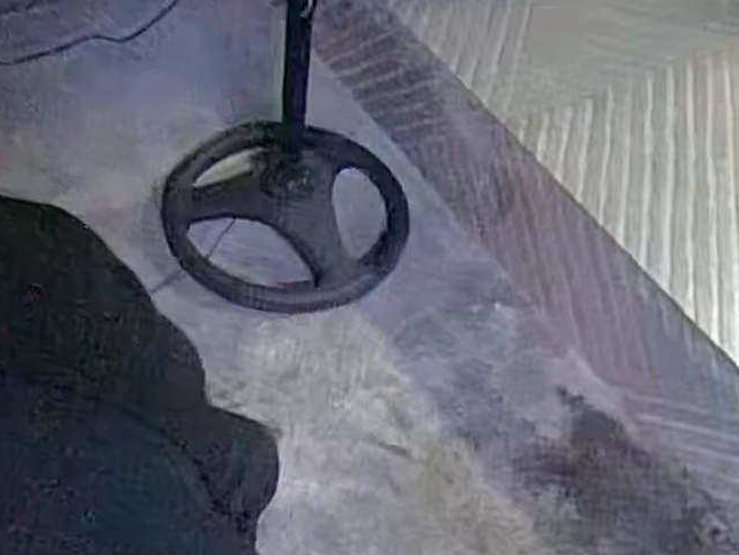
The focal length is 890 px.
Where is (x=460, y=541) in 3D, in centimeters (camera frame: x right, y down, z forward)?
(12.2, 35.4, 119.4)

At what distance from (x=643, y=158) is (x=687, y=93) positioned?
0.17 metres

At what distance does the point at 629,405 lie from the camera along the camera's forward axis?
4.350 feet

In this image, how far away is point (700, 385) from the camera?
1232 millimetres

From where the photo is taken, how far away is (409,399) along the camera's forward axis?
1336mm

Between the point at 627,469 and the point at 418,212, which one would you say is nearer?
the point at 627,469

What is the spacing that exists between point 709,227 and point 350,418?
0.59 m

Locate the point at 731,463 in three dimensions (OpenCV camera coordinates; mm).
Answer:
(484, 249, 1210)

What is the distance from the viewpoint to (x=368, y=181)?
1.59 metres

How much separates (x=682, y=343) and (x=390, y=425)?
0.42 meters

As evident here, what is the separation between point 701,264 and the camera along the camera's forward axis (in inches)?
49.98

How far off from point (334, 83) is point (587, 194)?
1.985ft

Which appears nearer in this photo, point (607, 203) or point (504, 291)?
point (607, 203)

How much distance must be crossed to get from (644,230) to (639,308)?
11.2cm

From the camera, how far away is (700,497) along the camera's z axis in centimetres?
124.8

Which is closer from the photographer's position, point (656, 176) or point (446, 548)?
point (446, 548)

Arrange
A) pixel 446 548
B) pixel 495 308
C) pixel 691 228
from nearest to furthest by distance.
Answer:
1. pixel 446 548
2. pixel 691 228
3. pixel 495 308

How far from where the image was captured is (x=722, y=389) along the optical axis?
3.977 ft

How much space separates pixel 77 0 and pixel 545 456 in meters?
1.07

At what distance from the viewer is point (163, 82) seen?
1579 millimetres

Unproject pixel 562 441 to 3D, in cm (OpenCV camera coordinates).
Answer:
(28.3, 24.1, 131.9)

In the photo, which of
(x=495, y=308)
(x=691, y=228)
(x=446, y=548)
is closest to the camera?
(x=446, y=548)

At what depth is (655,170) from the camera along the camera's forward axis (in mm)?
1359
